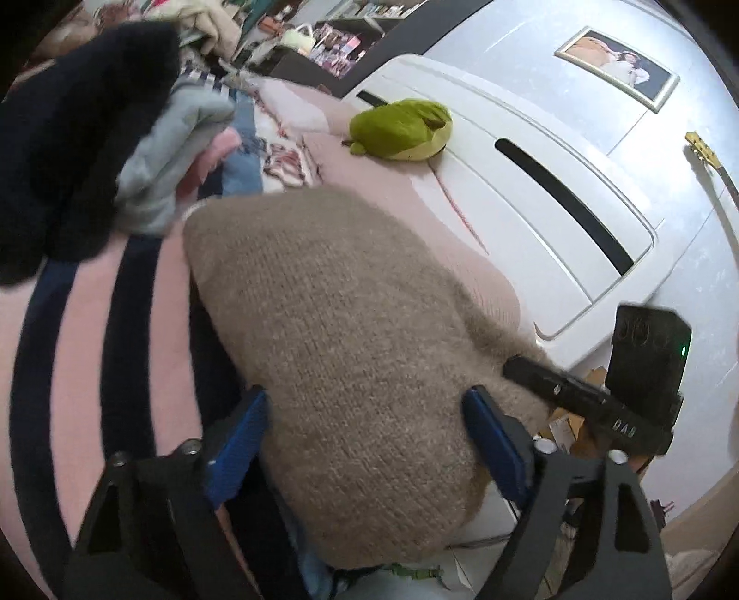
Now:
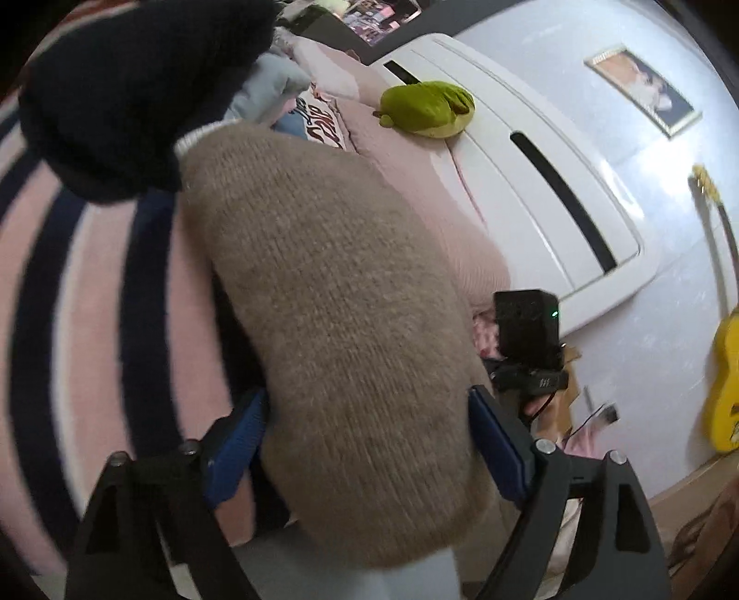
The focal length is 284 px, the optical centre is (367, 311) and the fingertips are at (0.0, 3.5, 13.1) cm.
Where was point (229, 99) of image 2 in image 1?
[133, 146]
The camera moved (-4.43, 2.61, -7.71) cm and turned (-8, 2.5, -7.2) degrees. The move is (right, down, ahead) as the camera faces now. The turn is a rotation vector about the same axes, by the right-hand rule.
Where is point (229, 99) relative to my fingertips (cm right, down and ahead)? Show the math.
Same point in image 1: (133, 146)
Lens distortion: too large to triangulate
Depth ≈ 18.3 cm
Right of the camera ≈ -12.7 cm
Down from the camera ≈ -19.7 cm
Offset = (right, down, depth) - fingertips = (-12.7, -19.7, 18.3) - (0.0, 3.5, 13.1) = (-12.7, -23.2, 5.2) cm
Between the fingers? no
